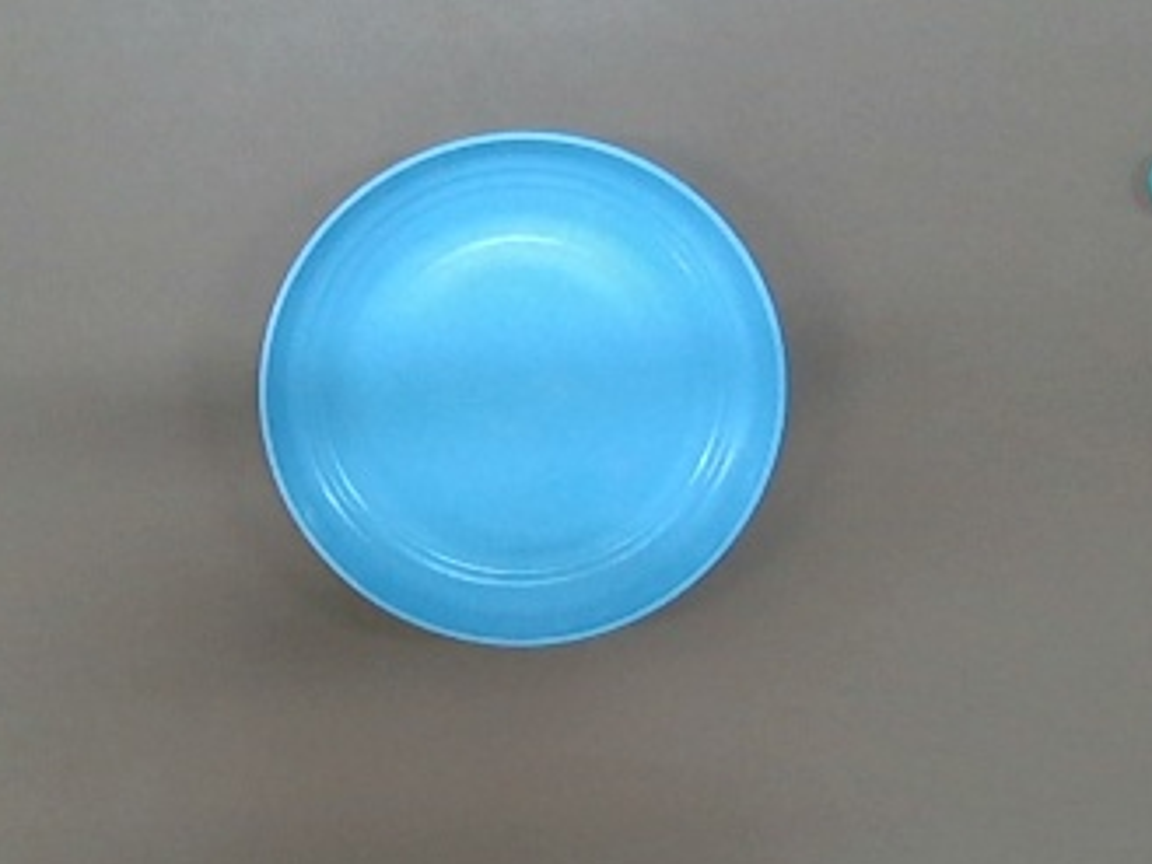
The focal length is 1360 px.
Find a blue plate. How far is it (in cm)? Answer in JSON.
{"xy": [519, 358], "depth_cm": 52.6}
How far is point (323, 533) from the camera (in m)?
0.527
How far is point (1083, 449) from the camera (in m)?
0.542
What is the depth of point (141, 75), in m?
0.504
